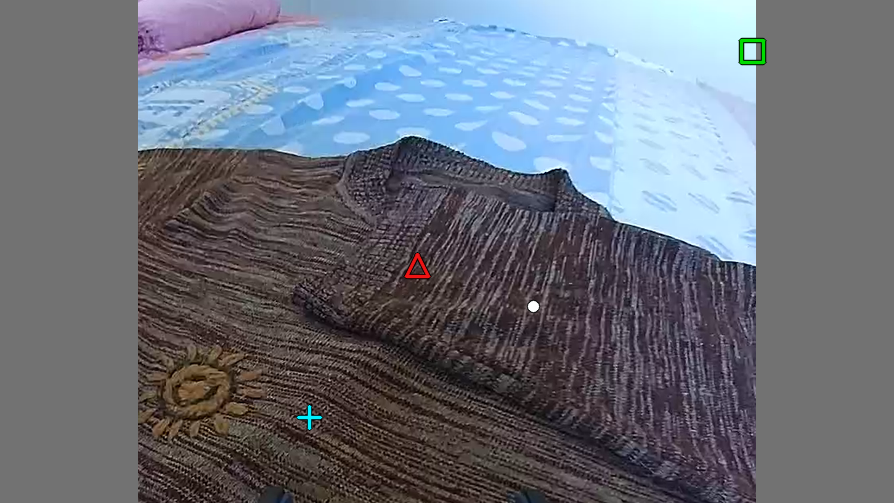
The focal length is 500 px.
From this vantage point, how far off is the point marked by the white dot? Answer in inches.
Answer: That's 8.5 inches.
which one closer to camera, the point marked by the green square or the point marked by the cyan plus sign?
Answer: Closer: the point marked by the cyan plus sign
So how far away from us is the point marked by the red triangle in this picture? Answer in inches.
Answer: Looks like 9.3 inches.
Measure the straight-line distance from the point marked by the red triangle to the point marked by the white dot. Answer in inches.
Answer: Roughly 2.3 inches in a straight line.
